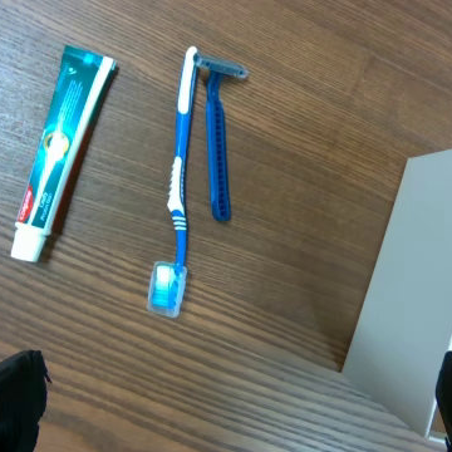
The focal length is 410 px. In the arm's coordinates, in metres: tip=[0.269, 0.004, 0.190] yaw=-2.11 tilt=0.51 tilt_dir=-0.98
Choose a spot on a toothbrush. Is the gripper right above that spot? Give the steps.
Toothbrush: at (170, 275)
Spot straight below the gripper: (178, 275)
Offset right in the picture ≈ -0.005 m
Offset up in the picture ≈ 0.001 m
Picture right, in the arm's axes = (cos(yaw), sin(yaw)) = (cos(-2.11), sin(-2.11)) = (-0.513, -0.858)
Picture up, in the arm's axes = (-sin(yaw), cos(yaw)) = (0.858, -0.513)
Move = offset right × picture right + offset up × picture up = -0.005 × (-0.513, -0.858) + 0.001 × (0.858, -0.513) = (0.003, 0.004) m
New position = tip + move = (0.269, 0.004) + (0.003, 0.004) = (0.272, 0.008) m
Length of the move = √(0.003² + 0.004²) = 0.005 m
Lined up (within 0.02 m)? 0.005 < 0.02, so yes
